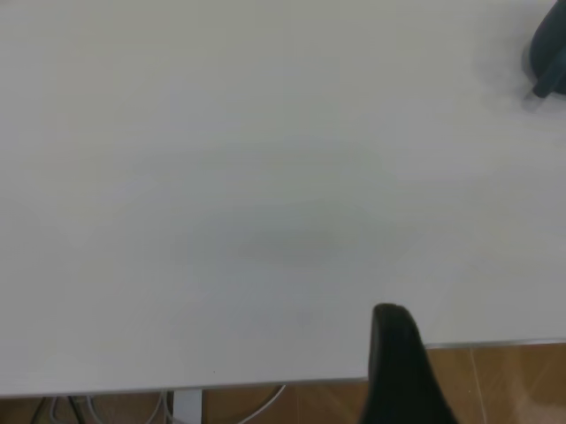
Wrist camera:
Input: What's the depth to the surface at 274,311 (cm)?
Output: It's about 46.1 cm away.
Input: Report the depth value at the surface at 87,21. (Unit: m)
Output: Somewhere near 0.610 m.
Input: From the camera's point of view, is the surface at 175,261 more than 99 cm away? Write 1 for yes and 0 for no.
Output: 0
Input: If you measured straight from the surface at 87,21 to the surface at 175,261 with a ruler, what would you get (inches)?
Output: Around 12.3 in.
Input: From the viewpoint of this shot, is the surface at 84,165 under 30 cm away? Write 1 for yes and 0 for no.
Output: 0
